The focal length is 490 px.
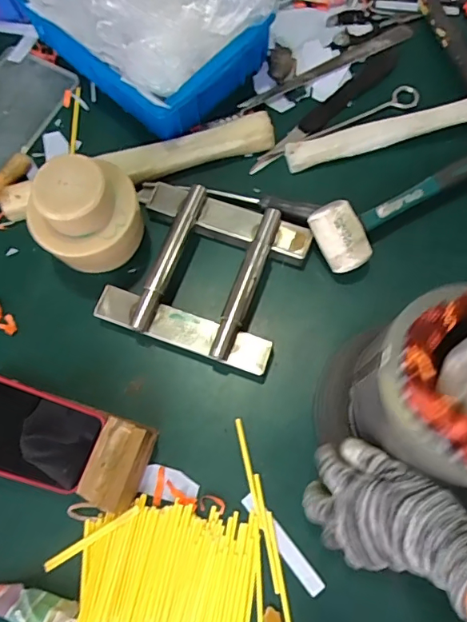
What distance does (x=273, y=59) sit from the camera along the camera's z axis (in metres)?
0.609

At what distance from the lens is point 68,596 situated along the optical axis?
1.556 ft

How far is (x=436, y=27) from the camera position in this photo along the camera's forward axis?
623 millimetres

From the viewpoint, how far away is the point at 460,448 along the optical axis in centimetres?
34.2

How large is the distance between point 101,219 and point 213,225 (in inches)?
5.07

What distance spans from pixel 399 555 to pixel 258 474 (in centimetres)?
16.1

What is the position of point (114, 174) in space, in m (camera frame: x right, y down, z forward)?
(-0.124, -0.143, 0.509)

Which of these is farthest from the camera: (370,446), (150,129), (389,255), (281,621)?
(150,129)

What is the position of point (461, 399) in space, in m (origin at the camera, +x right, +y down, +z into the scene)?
(0.158, 0.061, 0.337)

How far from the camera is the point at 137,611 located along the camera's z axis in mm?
458

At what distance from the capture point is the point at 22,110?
63.5 centimetres

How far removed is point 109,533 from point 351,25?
67.2 cm

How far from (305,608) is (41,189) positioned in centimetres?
47.1

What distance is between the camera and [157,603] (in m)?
0.462

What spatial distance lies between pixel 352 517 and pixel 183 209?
355mm

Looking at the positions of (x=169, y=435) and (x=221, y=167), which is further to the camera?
(x=221, y=167)

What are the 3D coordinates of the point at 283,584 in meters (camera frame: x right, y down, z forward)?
(0.048, 0.263, 0.467)

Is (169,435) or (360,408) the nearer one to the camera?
(360,408)

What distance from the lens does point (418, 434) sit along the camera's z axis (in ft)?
1.197

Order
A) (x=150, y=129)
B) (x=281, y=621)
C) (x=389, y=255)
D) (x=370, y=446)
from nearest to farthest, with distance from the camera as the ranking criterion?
(x=370, y=446) < (x=281, y=621) < (x=389, y=255) < (x=150, y=129)

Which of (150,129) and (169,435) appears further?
(150,129)

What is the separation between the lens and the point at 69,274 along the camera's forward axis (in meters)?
0.566

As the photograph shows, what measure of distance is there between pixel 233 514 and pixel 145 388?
0.159 meters
